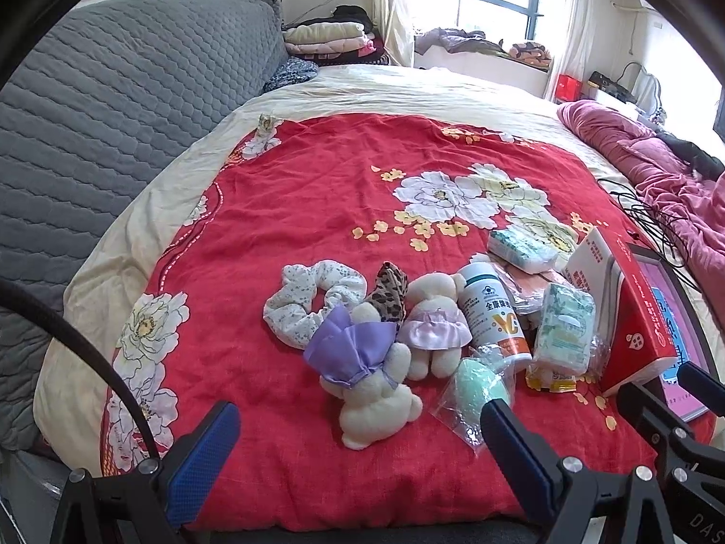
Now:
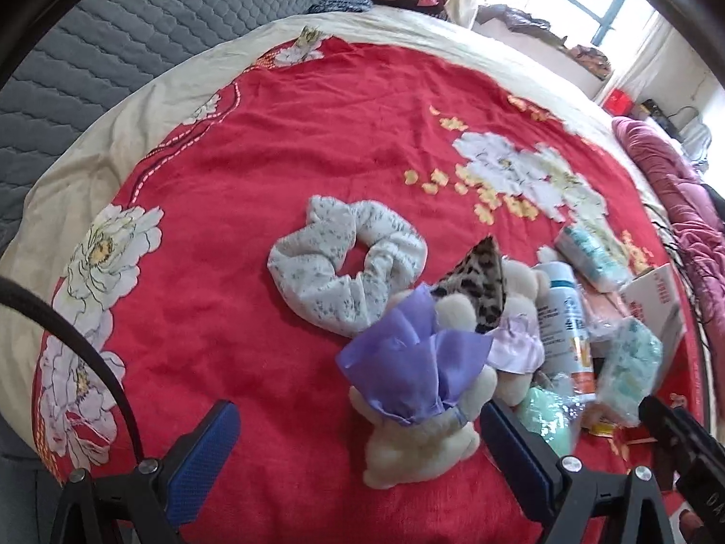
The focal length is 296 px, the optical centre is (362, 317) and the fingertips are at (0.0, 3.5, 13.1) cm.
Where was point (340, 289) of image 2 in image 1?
[308, 321]
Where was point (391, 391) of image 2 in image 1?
[332, 366]
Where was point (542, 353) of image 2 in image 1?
[467, 333]
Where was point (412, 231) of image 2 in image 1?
[356, 273]
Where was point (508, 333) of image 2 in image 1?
[430, 324]
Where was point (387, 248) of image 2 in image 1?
[336, 289]
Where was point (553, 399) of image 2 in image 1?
[484, 365]
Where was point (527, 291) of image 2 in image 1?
[445, 291]
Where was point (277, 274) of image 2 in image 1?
[269, 321]
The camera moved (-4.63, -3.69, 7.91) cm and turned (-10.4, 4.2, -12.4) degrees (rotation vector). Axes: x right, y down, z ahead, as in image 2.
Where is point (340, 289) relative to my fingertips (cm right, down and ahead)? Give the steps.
In image 1: (308, 321)
Lens distortion: small
Without the rotation = (308, 321) rotated by (10.4, -4.2, 12.4) degrees = (291, 252)
Disparity in x = 291 - 340 = -49 px
Pixels from centre = 291 - 362 = -71 px
Depth = (focal length * move right - pixels from centre * move ahead) / disparity = (296 * (-4.63) - (-71) * 7.91) / (-49) = (-1370.48 - (-561.61)) / (-49) = -808.87 / (-49) = 16.5 cm
Right of the camera = (x - centre x) * depth / focal length = (340 - 362) * 16.5 / 296 = -1.2 cm
Down from the camera = (y - centre y) * depth / focal length = (289 - 317) * 16.5 / 296 = -1.6 cm
Offset = (right, down, depth) - fingertips = (-1.2, -1.6, 16.5) - (0.0, 3.5, 13.1) = (-1.2, -5.1, 3.4) cm
If I closed now, would that point be between the fingertips? no
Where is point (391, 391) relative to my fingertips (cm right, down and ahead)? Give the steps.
In image 1: (332, 366)
Lens distortion: small
Without the rotation = (332, 366) rotated by (10.4, -4.2, 12.4) degrees = (306, 303)
Disparity in y = 303 - 391 = -88 px
Pixels from centre = 303 - 317 = -14 px
Depth = (focal length * move down - pixels from centre * move ahead) / disparity = (296 * (-3.69) - (-14) * 7.91) / (-88) = (-1092.24 - (-110.74)) / (-88) = -981.5 / (-88) = 11.2 cm
Right of the camera = (x - centre x) * depth / focal length = (391 - 362) * 11.2 / 296 = 1.1 cm
Down from the camera = (y - centre y) * depth / focal length = (391 - 317) * 11.2 / 296 = 2.8 cm
Offset = (right, down, depth) - fingertips = (1.1, 2.8, 11.2) - (0.0, 3.5, 13.1) = (1.1, -0.7, -1.9) cm
If I closed now, would that point be between the fingertips? maybe
